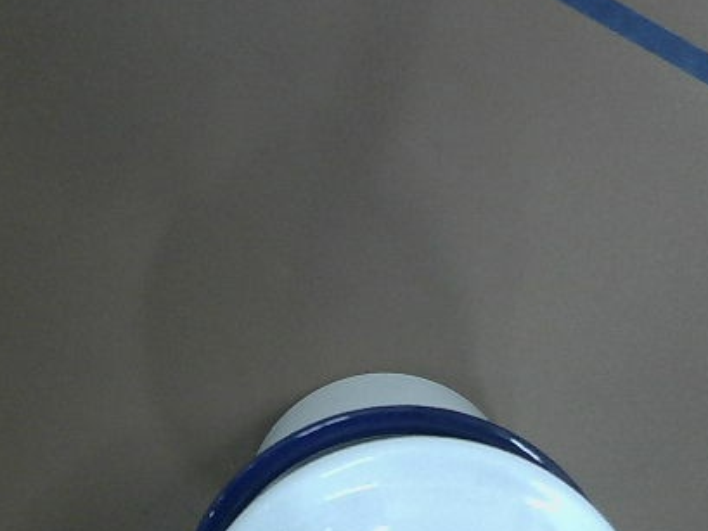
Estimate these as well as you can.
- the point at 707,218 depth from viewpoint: 29.0 cm
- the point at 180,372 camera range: 28.9 cm
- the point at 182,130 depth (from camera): 28.7 cm
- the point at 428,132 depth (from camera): 28.8 cm
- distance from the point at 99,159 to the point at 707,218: 21.9 cm
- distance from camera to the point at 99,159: 28.7 cm
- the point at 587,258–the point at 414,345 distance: 7.0 cm
